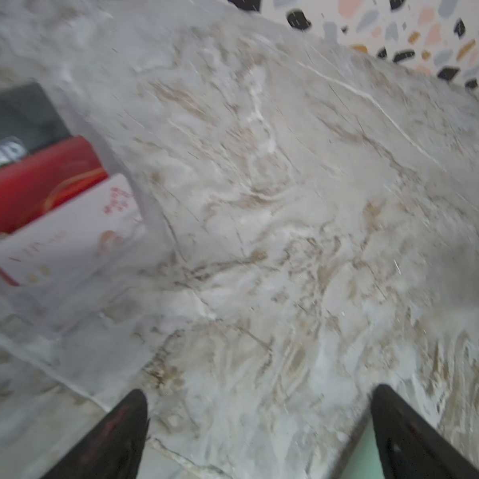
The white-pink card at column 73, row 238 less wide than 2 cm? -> No
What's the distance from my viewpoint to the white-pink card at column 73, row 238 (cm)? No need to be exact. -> 18 cm.
